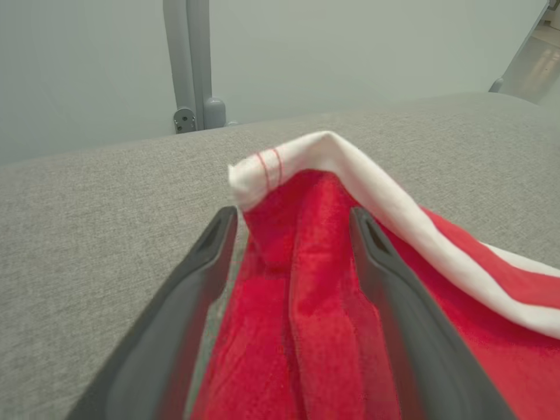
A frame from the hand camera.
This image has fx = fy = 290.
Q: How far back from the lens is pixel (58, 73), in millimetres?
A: 375 mm
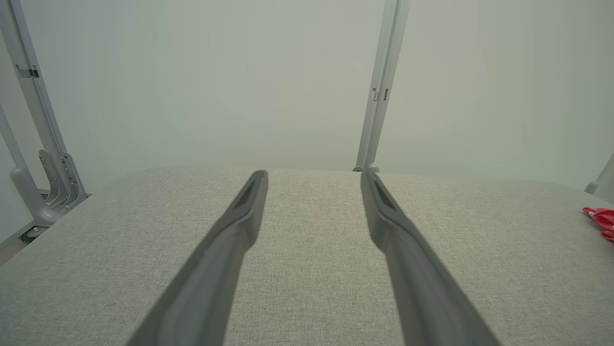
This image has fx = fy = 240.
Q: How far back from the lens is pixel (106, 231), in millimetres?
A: 293 mm
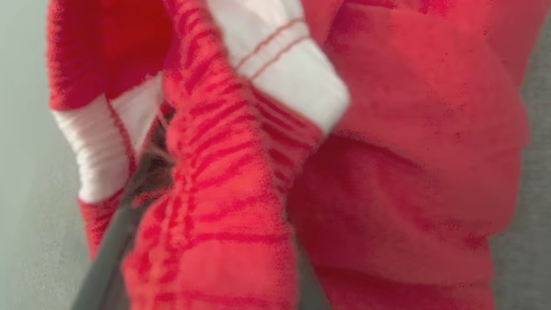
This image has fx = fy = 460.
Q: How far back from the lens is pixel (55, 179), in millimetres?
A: 424 mm
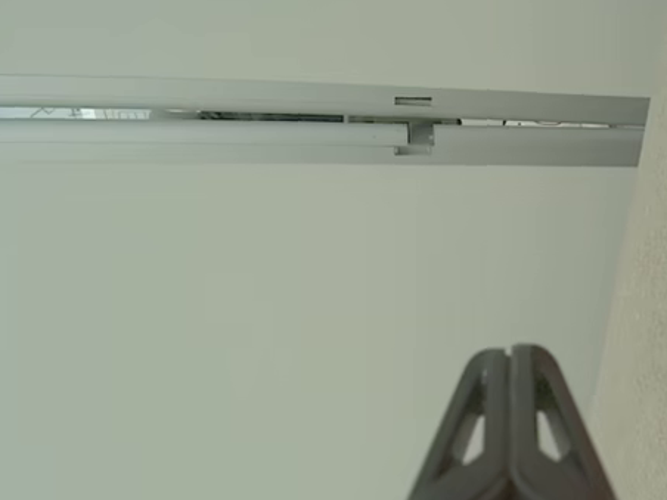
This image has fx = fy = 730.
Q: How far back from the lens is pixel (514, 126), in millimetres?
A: 711 mm
